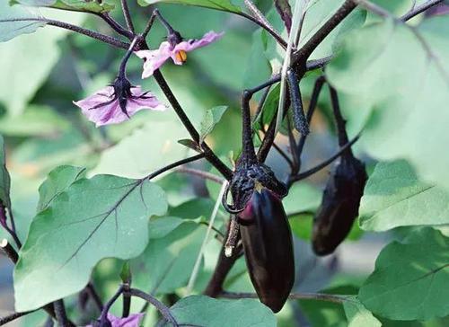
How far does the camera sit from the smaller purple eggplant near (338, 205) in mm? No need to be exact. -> 861
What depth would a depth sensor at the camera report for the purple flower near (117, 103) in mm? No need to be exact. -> 721
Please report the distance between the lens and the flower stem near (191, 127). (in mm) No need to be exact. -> 714
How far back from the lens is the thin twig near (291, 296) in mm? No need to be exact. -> 816
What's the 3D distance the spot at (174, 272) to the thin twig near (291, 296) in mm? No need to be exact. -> 136
